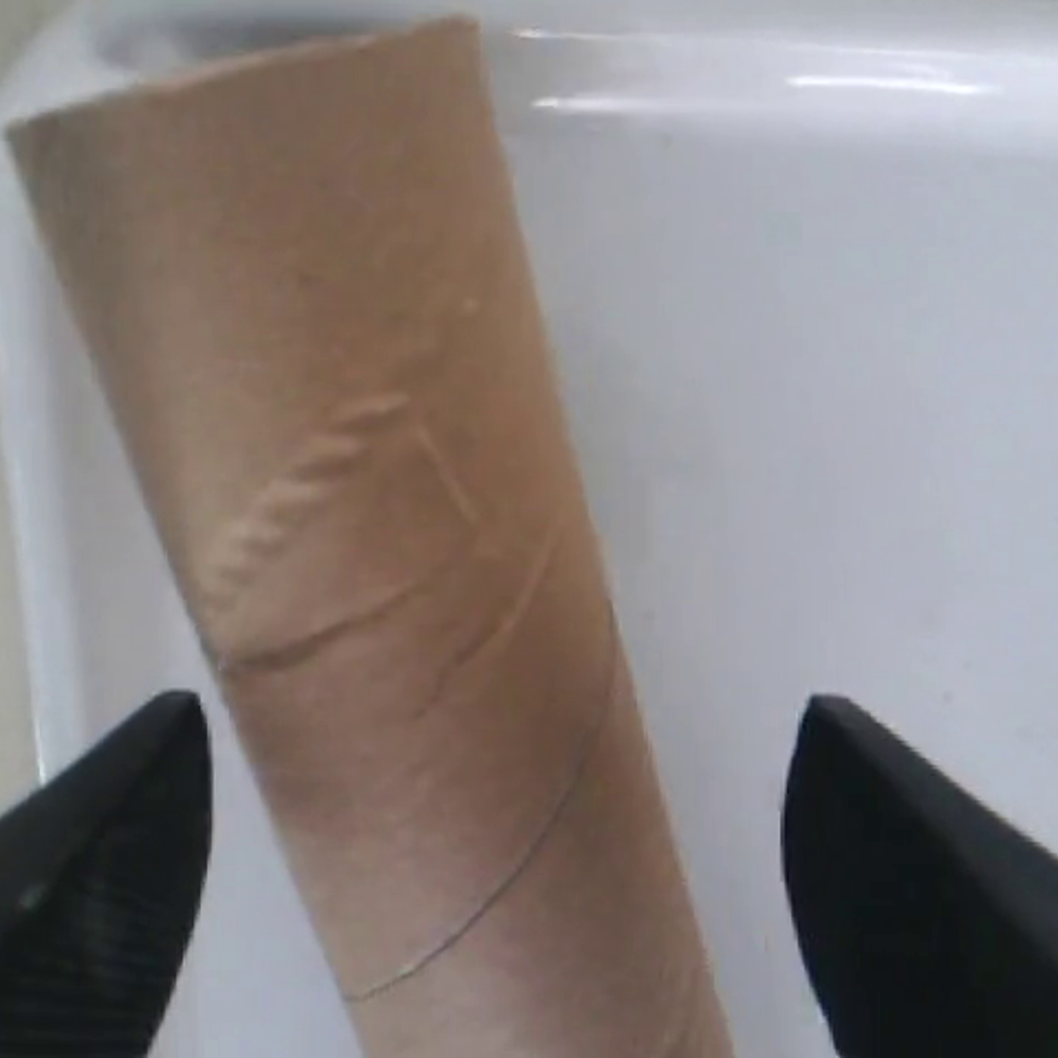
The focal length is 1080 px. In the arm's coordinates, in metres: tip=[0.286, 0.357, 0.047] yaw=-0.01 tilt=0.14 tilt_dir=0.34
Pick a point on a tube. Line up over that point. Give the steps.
Tube: pixel (386, 552)
Going straight down, the gripper lands at: (462, 591)
Error right in the image ≈ -0.013 m
Error up in the image ≈ 0.027 m
Image right, in the arm's axes = (cos(yaw), sin(yaw)) = (cos(-0.01), sin(-0.01)) = (1.000, -0.010)
Image up, in the arm's axes = (-sin(yaw), cos(yaw)) = (0.010, 1.000)
Move = error right × image right + error up × image up = -0.013 × (1.000, -0.010) + 0.027 × (0.010, 1.000) = (-0.013, 0.027) m
Goal = tip + move = (0.286, 0.357) + (-0.013, 0.027) = (0.273, 0.384) m
Distance to move = √((-0.013)² + 0.027²) = 0.030 m
Already lined up (within 0.02 m)? 0.030 ≥ 0.02, so no
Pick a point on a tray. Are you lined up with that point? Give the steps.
Tray: pixel (895, 441)
Going straight down, the gripper lands at: (462, 591)
Error right in the image ≈ 0.068 m
Error up in the image ≈ 0.023 m
Image right, in the arm's axes = (cos(yaw), sin(yaw)) = (cos(-0.01), sin(-0.01)) = (1.000, -0.010)
Image up, in the arm's axes = (-sin(yaw), cos(yaw)) = (0.010, 1.000)
Move = error right × image right + error up × image up = 0.068 × (1.000, -0.010) + 0.023 × (0.010, 1.000) = (0.068, 0.022) m
Goal = tip + move = (0.286, 0.357) + (0.068, 0.022) = (0.354, 0.379) m
Distance to move = √(0.068² + 0.022²) = 0.071 m
Lined up (within 0.02 m)? 0.071 ≥ 0.02, so no
